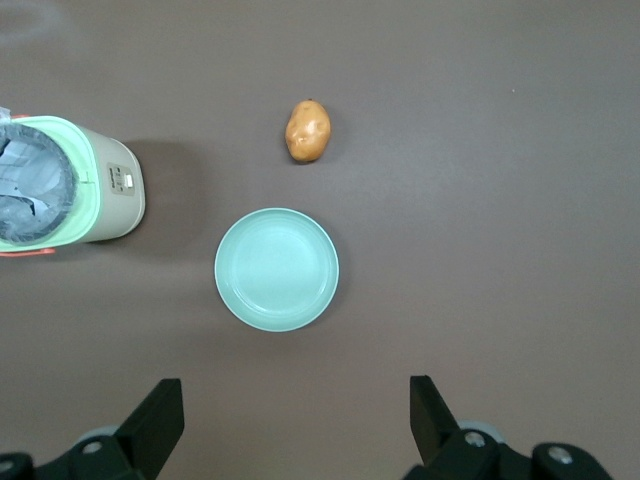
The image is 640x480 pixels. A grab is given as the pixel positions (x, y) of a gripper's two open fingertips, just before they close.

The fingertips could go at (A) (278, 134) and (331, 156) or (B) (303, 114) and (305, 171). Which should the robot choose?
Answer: A

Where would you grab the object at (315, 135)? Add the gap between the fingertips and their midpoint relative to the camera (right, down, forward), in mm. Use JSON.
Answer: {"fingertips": [[283, 123], [334, 143]], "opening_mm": 86, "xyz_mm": [-24, -167, 598]}

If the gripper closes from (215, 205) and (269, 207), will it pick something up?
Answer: No

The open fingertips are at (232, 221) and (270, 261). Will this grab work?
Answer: Yes

